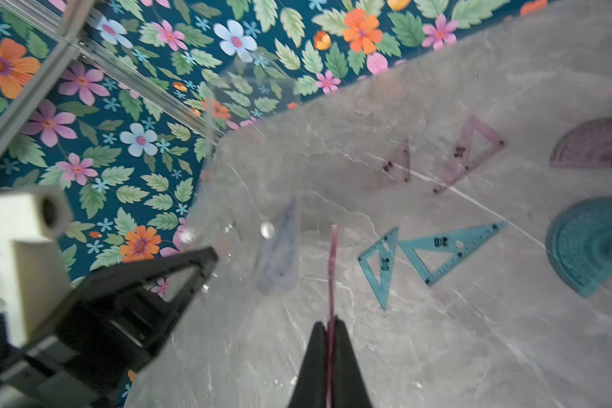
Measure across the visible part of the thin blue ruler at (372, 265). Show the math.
Physical size ~ 4.8 cm
Endpoints: (359, 263), (392, 269)
Apparent size = sqrt((392 - 359)**2 + (269 - 263)**2) = 34 px
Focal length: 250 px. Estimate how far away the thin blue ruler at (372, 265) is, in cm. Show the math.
Depth = focal length * physical size / apparent size = 250 * 4.8 / 34 = 35.3 cm
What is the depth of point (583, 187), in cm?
25.4
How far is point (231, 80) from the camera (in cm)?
63.3
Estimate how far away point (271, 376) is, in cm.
37.9
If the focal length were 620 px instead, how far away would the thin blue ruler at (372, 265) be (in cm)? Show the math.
Depth = focal length * physical size / apparent size = 620 * 4.8 / 34 = 87.5 cm
